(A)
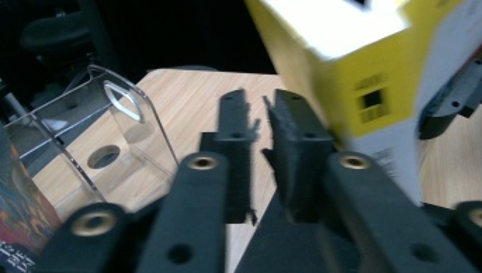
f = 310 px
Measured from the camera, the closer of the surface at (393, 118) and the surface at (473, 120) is the surface at (393, 118).
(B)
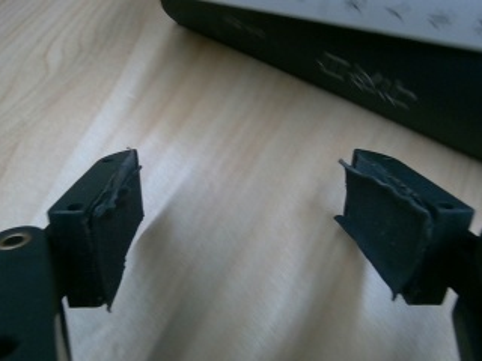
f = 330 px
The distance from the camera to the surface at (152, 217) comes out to 10.8cm.
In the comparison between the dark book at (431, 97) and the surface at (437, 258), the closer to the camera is the surface at (437, 258).
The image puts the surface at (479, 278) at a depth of 6.3cm.
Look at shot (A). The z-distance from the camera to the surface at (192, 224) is 5.9cm.
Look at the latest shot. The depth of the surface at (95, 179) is 7.6cm.
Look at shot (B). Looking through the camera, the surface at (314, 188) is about 11.4cm away.
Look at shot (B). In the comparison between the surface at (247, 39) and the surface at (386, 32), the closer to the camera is the surface at (386, 32).
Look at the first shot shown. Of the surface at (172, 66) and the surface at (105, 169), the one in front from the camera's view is the surface at (105, 169).
